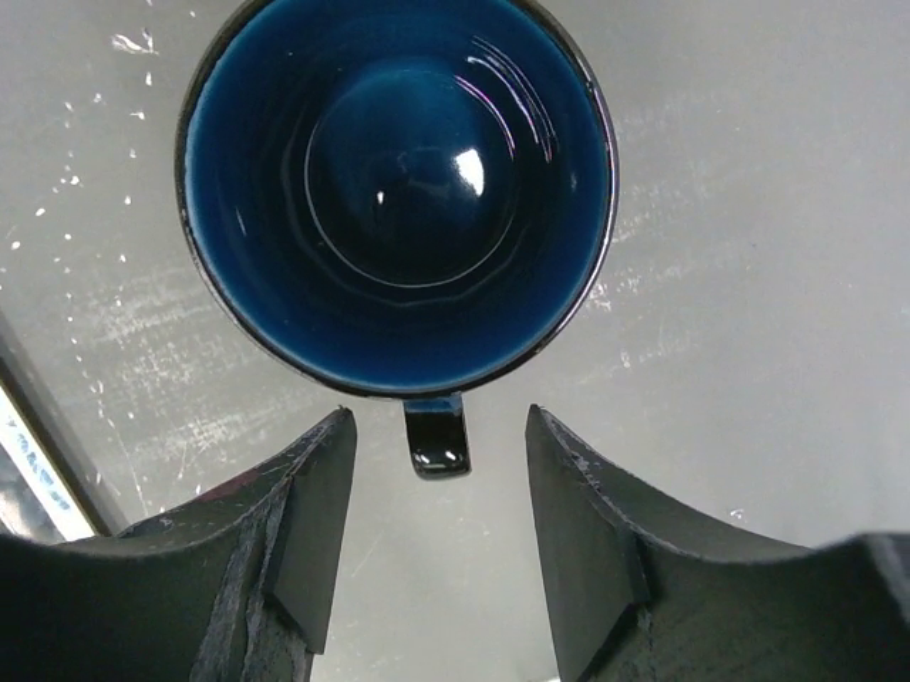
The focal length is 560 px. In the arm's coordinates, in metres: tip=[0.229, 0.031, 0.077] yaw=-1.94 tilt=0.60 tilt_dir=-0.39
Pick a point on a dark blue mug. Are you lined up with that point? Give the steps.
Dark blue mug: pixel (395, 164)
Where the gripper would land if it went straight down: (440, 421)
Error right in the image ≈ -0.014 m
Error up in the image ≈ 0.067 m
Image right, in the arm's axes = (cos(yaw), sin(yaw)) = (cos(-1.94), sin(-1.94)) = (-0.361, -0.933)
Image up, in the arm's axes = (-sin(yaw), cos(yaw)) = (0.933, -0.361)
Move = error right * image right + error up * image up = -0.014 * (-0.361, -0.933) + 0.067 * (0.933, -0.361) = (0.068, -0.011) m
New position = tip + move = (0.229, 0.031) + (0.068, -0.011) = (0.297, 0.020) m
Distance to move = sqrt(0.068^2 + (-0.011)^2) = 0.069 m
Lined up (within 0.02 m)? 0.069 >= 0.02, so no
